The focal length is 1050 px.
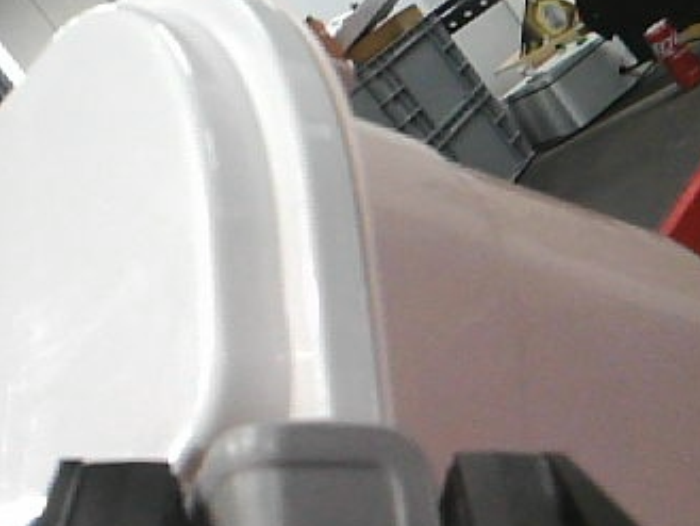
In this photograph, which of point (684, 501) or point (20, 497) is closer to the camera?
point (20, 497)

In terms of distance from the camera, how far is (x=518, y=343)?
209mm

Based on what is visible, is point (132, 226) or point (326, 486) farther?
point (132, 226)

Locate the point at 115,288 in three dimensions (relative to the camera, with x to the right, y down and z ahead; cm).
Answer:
(-4.0, 0.4, 18.0)

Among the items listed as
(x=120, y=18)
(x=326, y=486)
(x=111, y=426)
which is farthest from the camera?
(x=120, y=18)

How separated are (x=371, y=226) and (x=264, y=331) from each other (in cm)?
3.0

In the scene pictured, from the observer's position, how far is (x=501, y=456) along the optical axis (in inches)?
4.21

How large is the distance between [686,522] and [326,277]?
148 millimetres

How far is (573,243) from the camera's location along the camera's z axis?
257 millimetres

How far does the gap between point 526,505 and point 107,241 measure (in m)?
0.112

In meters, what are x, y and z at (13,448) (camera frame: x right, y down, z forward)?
(-0.061, 0.034, 0.190)

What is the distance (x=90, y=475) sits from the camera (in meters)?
0.099

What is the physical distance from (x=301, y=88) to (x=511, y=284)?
0.062m

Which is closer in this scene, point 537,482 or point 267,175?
point 537,482

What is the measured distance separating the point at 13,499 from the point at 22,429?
0.012m

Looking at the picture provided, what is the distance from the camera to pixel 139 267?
0.178m

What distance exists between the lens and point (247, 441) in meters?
0.102

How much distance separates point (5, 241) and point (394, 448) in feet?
0.447

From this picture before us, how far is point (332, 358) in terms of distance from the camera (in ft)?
0.493

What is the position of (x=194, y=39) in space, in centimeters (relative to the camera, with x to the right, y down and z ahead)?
(-2.9, -4.2, 19.5)

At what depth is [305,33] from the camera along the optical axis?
0.196 metres

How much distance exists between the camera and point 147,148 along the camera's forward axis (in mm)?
189

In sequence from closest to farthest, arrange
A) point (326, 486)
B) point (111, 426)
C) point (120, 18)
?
point (326, 486) → point (111, 426) → point (120, 18)
